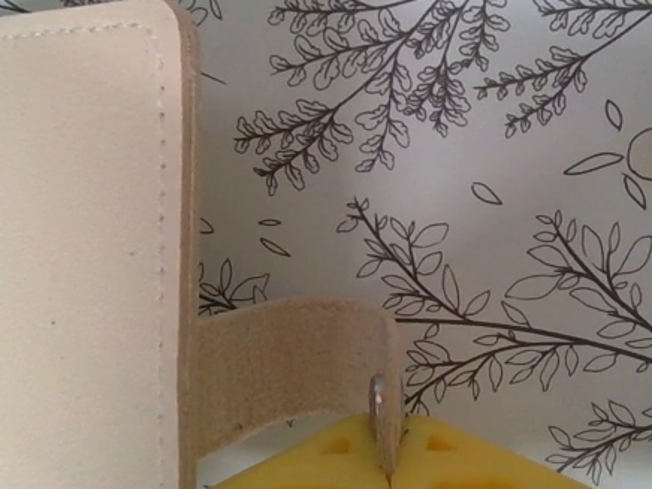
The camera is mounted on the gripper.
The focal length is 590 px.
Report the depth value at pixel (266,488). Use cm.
7.1 centimeters.

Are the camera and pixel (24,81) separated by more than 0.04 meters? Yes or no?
Yes.

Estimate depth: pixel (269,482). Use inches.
2.9 inches.

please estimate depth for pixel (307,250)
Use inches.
4.0 inches.

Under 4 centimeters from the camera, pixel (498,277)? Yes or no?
No.

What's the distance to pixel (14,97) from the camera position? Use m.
0.077 meters.

